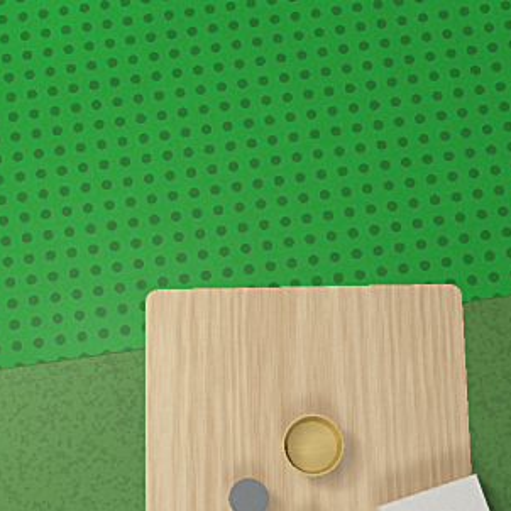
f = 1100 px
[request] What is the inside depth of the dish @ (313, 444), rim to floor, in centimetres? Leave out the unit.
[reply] 2.0
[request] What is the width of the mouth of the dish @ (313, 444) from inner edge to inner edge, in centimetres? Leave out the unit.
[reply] 5.5
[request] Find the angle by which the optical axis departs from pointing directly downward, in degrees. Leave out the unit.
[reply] 14
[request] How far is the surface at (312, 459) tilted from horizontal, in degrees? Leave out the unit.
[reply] 0
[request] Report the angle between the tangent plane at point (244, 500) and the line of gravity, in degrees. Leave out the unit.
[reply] 90
